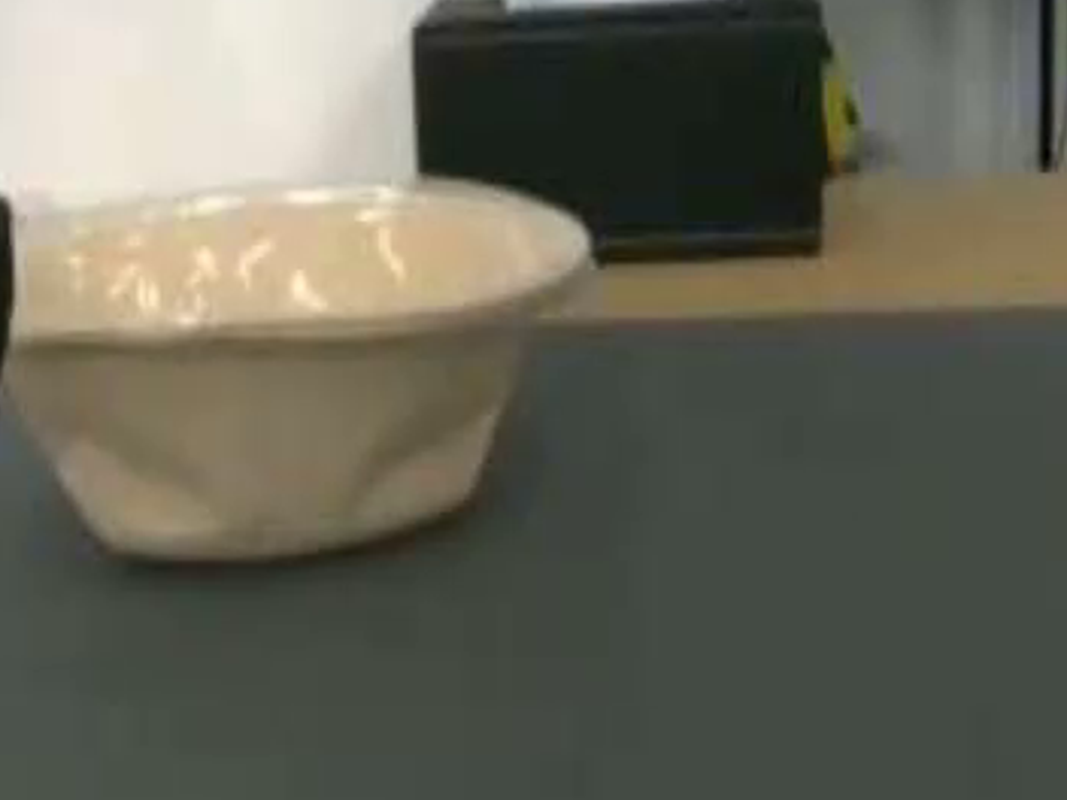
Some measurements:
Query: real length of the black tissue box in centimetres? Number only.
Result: 19.9
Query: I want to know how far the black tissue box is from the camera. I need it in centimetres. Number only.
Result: 71.4
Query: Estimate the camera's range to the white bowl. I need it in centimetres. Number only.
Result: 42.5
